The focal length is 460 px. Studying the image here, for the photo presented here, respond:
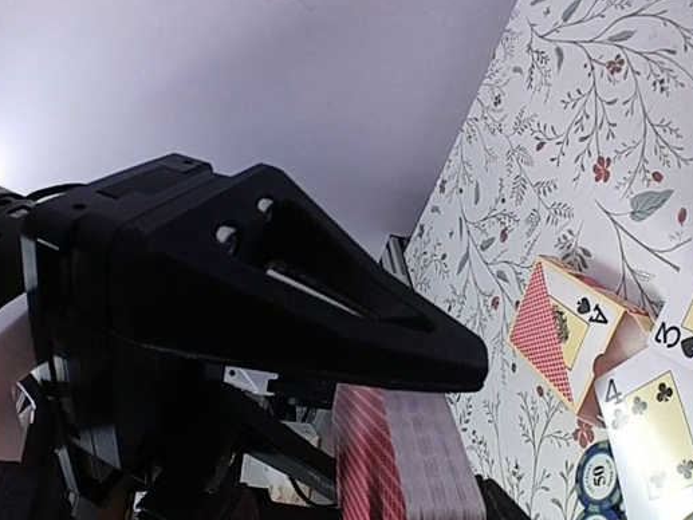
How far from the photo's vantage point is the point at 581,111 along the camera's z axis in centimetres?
28.7

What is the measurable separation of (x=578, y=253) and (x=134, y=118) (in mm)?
510

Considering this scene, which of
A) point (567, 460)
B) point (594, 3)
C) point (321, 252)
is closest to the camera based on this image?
point (321, 252)

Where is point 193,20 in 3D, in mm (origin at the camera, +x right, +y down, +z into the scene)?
(-172, -269, 447)

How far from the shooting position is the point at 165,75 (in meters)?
0.484

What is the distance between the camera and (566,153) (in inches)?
11.77

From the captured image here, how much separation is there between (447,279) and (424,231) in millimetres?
96

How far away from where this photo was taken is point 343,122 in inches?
21.33

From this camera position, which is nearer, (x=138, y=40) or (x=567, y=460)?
(x=567, y=460)

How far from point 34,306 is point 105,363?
22mm

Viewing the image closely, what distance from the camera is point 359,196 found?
1.998 ft

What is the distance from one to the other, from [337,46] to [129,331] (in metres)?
0.478

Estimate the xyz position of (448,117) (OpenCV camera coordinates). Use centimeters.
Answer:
(12.5, -17.7, 53.8)

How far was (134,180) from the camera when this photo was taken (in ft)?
0.329

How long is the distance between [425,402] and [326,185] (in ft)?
1.720

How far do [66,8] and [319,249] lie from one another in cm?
52.4

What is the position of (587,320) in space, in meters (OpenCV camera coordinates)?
(0.130, 0.032, 0.221)

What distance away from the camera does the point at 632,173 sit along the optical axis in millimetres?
233

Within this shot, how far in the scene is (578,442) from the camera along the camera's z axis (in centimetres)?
23.2

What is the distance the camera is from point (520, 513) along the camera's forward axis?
72mm

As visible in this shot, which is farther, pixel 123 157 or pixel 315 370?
pixel 123 157

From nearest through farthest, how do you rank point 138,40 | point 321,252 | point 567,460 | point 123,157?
1. point 321,252
2. point 567,460
3. point 138,40
4. point 123,157
